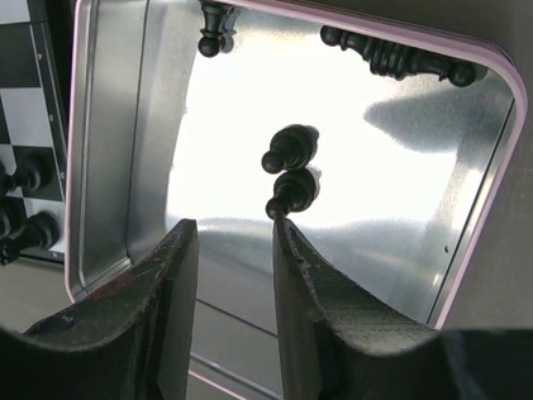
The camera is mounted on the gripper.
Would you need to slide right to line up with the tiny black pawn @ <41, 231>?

No

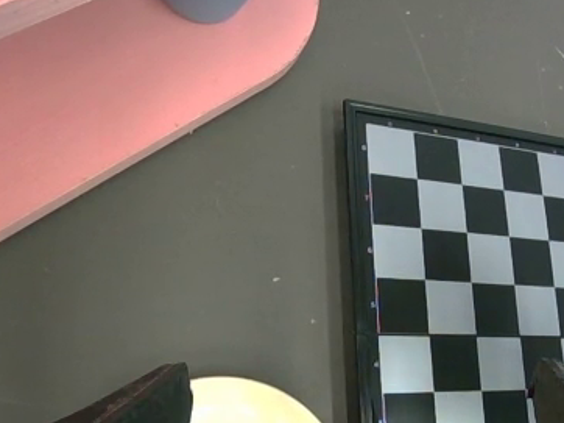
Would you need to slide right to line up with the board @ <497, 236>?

Yes

